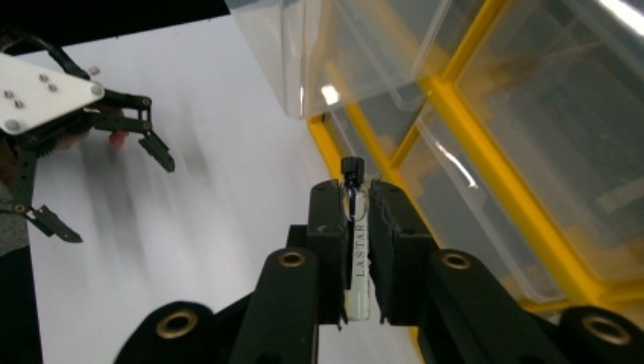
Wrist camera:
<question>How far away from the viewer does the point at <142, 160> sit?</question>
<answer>~14.8 inches</answer>
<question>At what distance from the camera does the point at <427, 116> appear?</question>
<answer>~7.6 inches</answer>
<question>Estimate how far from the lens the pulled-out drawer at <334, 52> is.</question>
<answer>~5.2 inches</answer>
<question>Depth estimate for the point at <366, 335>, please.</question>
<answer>~12.6 inches</answer>
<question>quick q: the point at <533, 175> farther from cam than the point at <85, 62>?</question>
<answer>no</answer>
